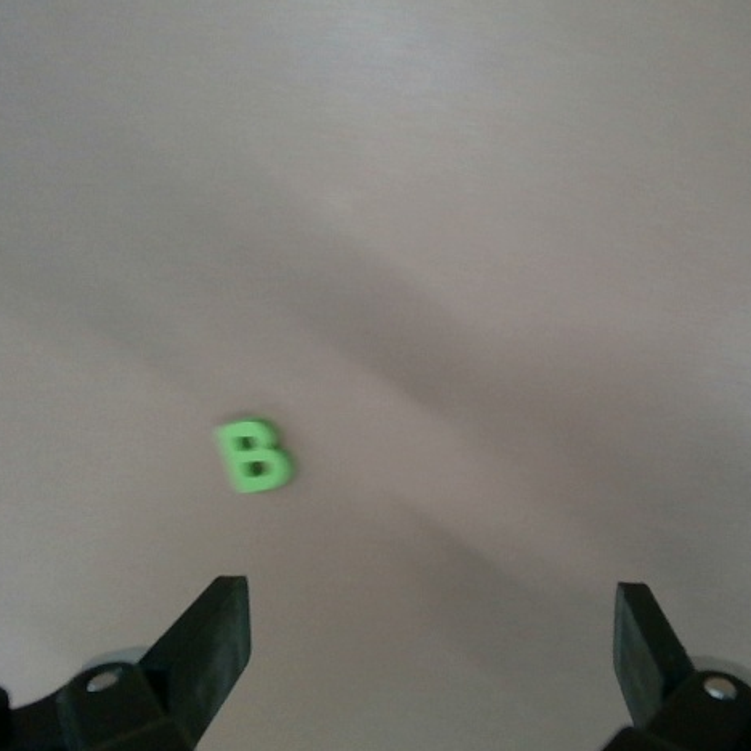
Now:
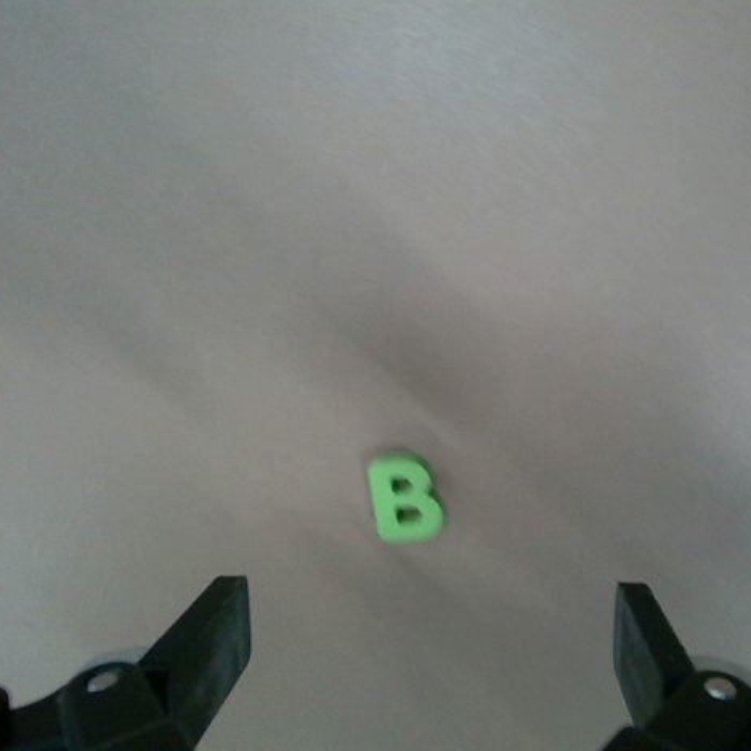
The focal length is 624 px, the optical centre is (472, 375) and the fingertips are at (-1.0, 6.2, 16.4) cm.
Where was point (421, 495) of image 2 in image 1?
[265, 449]
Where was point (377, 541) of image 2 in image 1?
[232, 493]
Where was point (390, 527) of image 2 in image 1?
[243, 481]
